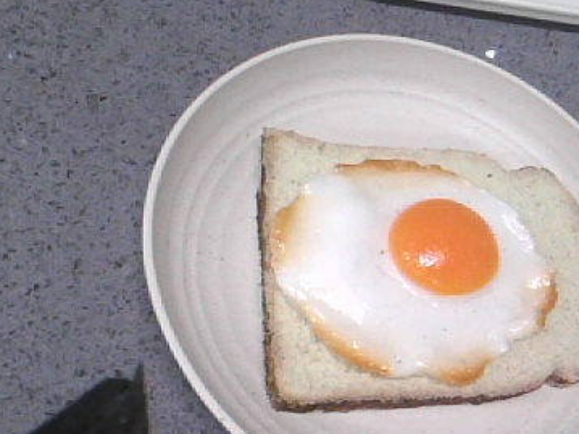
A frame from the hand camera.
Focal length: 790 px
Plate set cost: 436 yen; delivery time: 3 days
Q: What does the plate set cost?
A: 436 yen
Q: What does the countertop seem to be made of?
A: It seems to be made of speckled stone or a stone-like material.
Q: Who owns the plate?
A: Can't tell from the photo.
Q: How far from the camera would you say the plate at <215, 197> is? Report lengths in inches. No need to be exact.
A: Roughly 12 inches.
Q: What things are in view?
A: A fried egg on a slice of bread, a round white plate, a speckled grey surface, a white edge at the top right and a dark blurry shape at the bottom left.
